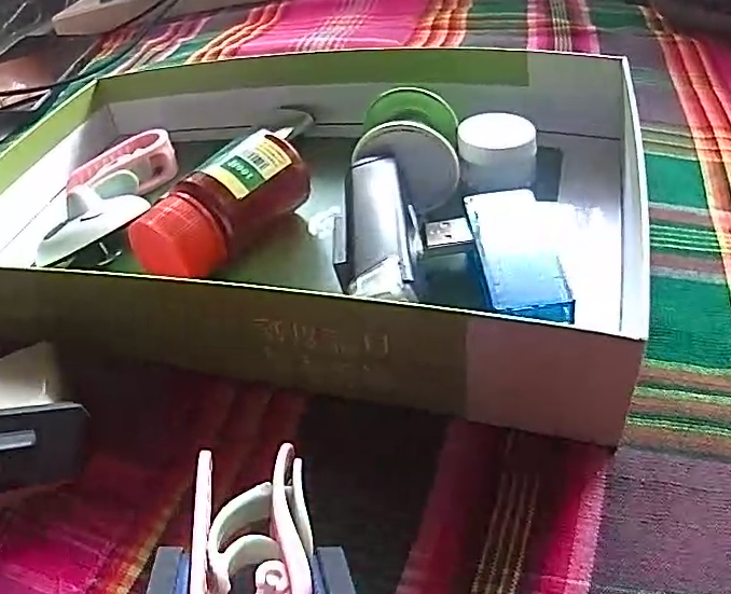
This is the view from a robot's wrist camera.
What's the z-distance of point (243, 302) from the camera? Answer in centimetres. roughly 15.3 cm
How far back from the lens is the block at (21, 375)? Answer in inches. roughly 6.5 in
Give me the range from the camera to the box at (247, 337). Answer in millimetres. roughly 161 mm
